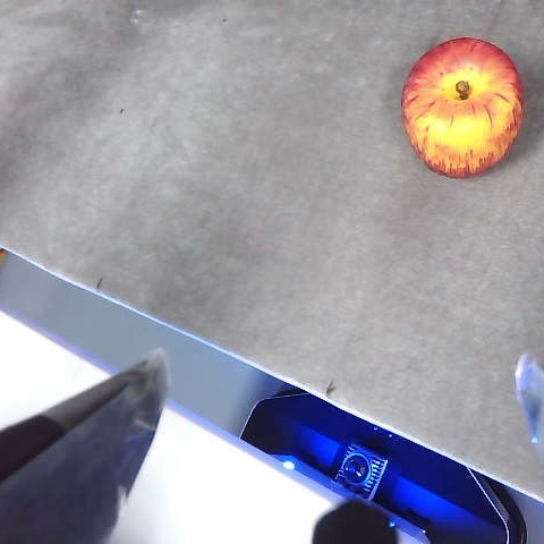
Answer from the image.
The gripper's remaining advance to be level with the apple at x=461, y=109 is 173 mm.
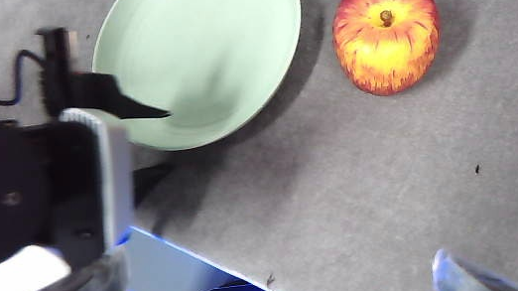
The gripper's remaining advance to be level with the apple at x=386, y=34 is 174 mm.
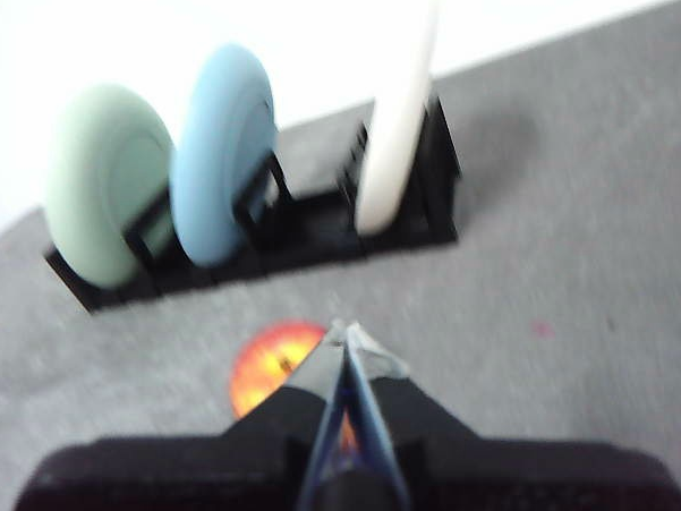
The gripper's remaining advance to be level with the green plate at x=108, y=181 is 328 mm.
